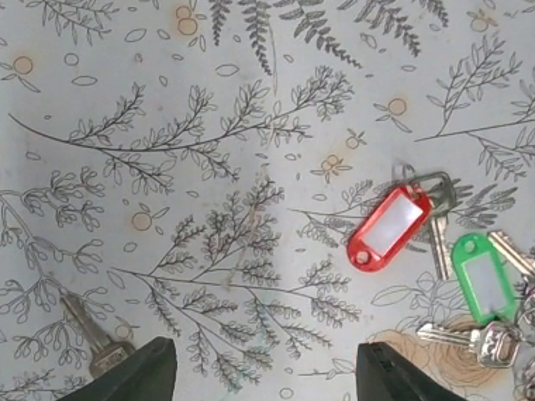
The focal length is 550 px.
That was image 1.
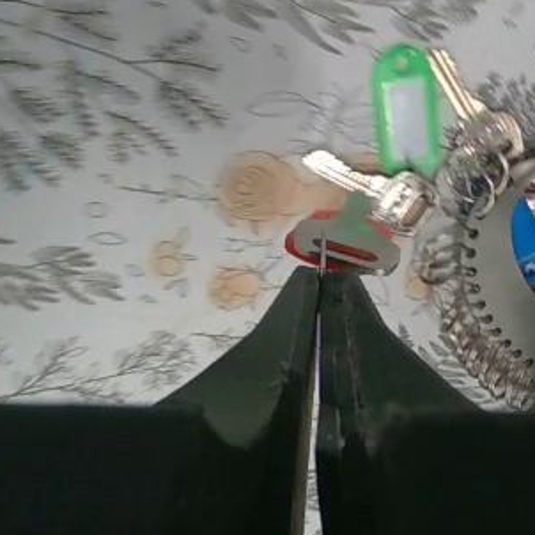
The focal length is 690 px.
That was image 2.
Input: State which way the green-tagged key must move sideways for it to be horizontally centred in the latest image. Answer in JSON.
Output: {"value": "left"}
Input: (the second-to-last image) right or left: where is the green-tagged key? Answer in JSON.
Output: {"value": "right"}
